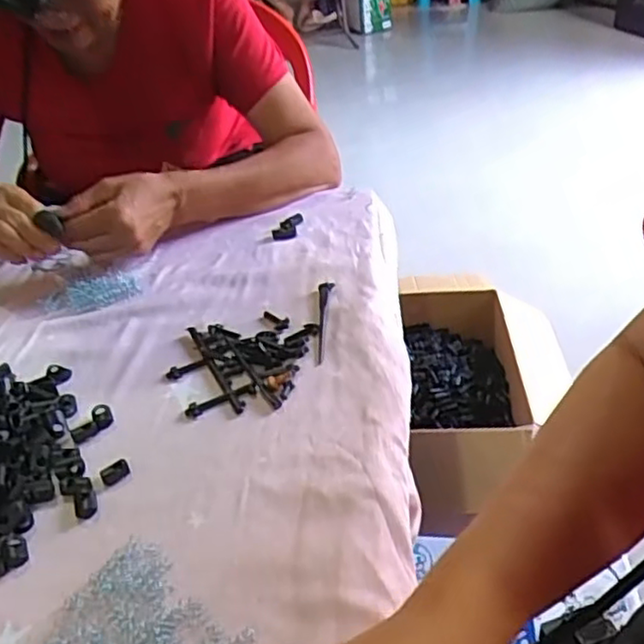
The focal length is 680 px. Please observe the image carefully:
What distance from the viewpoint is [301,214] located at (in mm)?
801

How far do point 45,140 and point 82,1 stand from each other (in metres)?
0.259

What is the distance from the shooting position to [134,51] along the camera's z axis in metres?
0.783

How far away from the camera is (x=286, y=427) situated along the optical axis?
1.706 feet

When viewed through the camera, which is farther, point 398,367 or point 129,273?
point 129,273

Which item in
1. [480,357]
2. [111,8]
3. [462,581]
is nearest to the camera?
[462,581]

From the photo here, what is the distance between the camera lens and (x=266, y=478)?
1.578ft

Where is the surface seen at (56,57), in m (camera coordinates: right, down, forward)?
(-0.320, -0.319, 0.818)

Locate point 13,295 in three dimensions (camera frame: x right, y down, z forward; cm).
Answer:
(-32.8, -2.8, 72.1)

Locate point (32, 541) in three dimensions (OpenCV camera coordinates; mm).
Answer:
(-195, 148, 457)

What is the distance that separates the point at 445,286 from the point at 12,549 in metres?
0.951

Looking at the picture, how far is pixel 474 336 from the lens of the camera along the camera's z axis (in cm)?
128.5

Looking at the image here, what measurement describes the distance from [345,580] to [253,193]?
1.671 feet

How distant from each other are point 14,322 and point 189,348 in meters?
0.198

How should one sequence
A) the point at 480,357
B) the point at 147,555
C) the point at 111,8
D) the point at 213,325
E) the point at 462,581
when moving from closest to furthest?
1. the point at 462,581
2. the point at 147,555
3. the point at 213,325
4. the point at 111,8
5. the point at 480,357

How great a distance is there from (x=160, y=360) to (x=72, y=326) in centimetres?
11.7

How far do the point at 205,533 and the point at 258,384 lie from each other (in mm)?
142

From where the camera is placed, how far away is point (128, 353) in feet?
2.015

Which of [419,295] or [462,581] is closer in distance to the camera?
[462,581]

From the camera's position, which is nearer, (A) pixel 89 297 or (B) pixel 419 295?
(A) pixel 89 297

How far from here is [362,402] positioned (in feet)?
1.747

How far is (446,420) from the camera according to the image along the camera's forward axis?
1.074 m

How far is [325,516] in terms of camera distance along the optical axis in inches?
17.52
